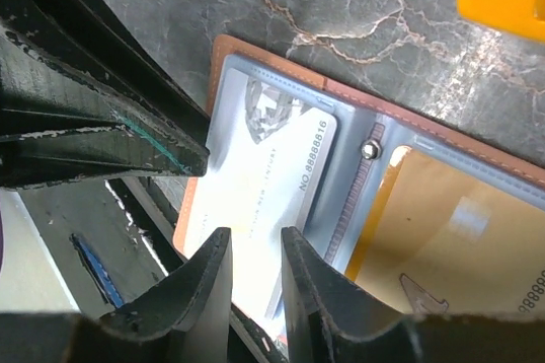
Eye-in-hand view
(1) Would the gold card at x=460, y=251 survive a crop that discards the left half of the image?
[1] no
[2] yes
Solution: 2
(2) Is the statement 'the gold card at x=460, y=251 is to the left of the gripper, as the camera sees it' false or true?
[1] false
[2] true
Solution: 1
